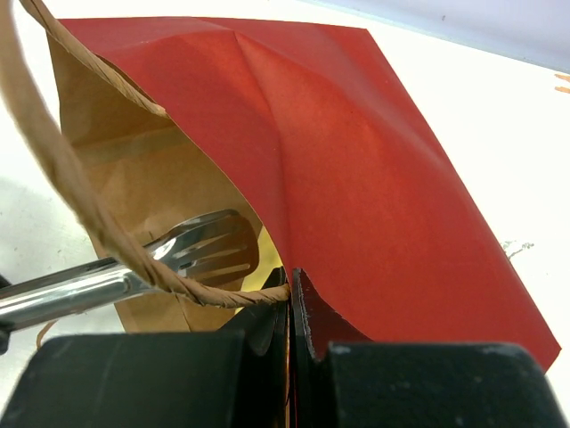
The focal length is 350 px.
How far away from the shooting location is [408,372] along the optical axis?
1.26 inches

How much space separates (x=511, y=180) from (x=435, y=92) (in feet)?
0.456

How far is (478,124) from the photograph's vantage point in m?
0.422

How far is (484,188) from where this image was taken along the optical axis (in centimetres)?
39.9

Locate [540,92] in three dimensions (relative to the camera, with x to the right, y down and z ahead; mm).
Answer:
(315, -162, 439)

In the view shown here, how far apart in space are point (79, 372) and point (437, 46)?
0.524 metres

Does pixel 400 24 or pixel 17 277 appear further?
pixel 400 24

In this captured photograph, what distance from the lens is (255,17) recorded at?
1.475 ft

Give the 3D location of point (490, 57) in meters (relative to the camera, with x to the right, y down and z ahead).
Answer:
(0.257, -0.210, 0.449)

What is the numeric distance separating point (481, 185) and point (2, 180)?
53.2 centimetres

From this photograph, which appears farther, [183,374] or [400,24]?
[400,24]

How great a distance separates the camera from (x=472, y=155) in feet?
1.346

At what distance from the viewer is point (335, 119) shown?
222mm

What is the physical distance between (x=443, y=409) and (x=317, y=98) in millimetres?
214

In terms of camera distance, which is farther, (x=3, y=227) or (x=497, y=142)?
(x=497, y=142)

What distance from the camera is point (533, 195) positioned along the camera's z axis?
1.312 ft

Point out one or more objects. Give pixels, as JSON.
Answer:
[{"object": "red bag wall", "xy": [356, 160]}]

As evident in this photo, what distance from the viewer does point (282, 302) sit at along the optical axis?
0.106m
